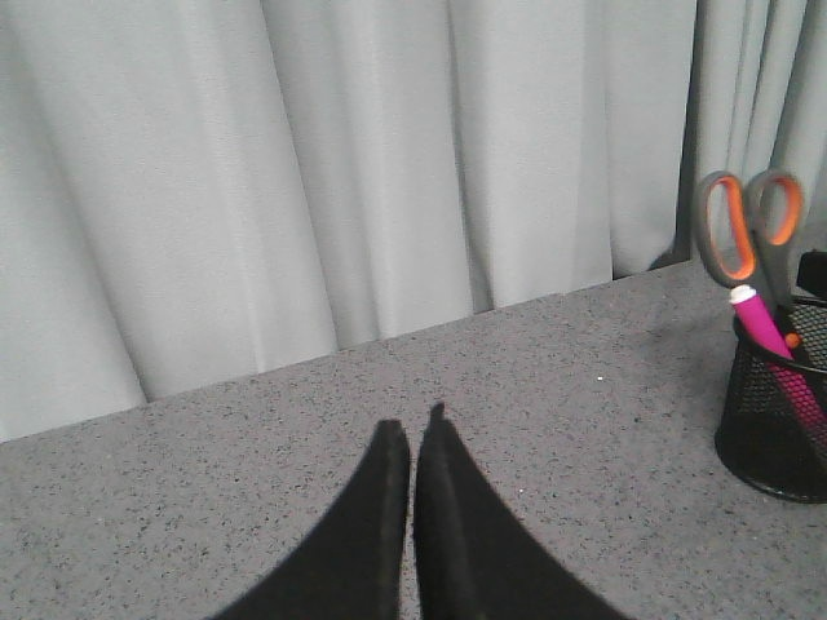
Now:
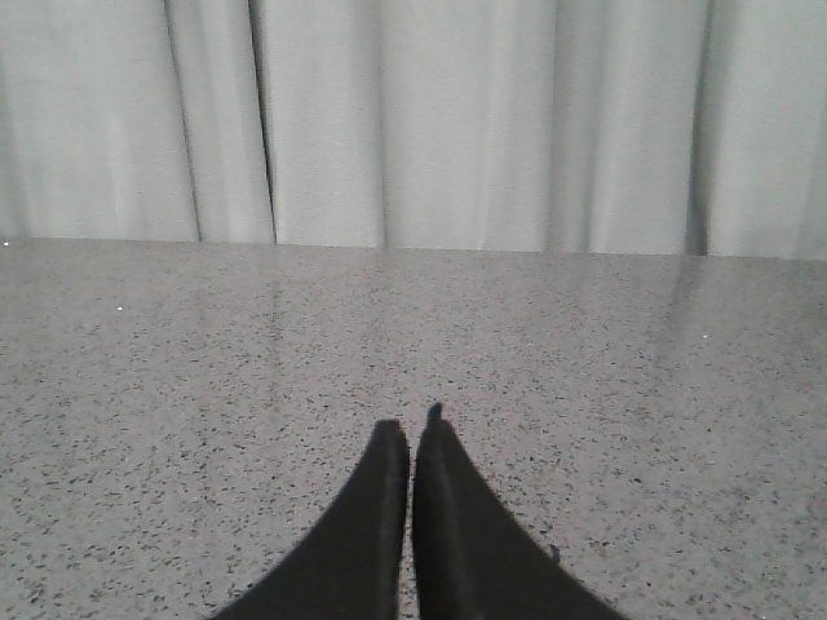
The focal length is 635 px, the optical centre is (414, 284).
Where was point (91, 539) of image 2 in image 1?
out of view
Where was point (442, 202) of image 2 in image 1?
[202, 328]
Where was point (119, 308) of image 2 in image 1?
out of view
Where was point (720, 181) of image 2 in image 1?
[496, 237]
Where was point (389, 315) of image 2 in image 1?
[170, 585]
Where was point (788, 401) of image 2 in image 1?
[620, 603]
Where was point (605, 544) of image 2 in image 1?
out of view
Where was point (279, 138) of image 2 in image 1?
out of view
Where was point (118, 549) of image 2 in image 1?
out of view
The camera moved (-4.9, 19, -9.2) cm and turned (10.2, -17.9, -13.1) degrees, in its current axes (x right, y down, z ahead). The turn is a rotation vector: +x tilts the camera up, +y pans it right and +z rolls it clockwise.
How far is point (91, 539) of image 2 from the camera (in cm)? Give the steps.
Same point in image 1: out of view, so can't triangulate
Depth ≈ 24.1 cm
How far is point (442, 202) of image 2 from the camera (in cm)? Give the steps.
Same point in image 1: (202, 328)
Lens distortion: small
With the camera's turn undone = (202, 328) rotated by (-10.2, 17.9, 13.1) degrees = (387, 413)
Shift in y = 413 − 202 = 211 px
Pixels from centre = 413 − 284 = 129 px
Depth = (focal length × move down − pixels from centre × move ahead) ÷ shift = (635 × 19 − 129 × (-9.2)) ÷ 211 = (12065 − (-1186.8)) ÷ 211 = 13251.8 ÷ 211 = 62.8 cm
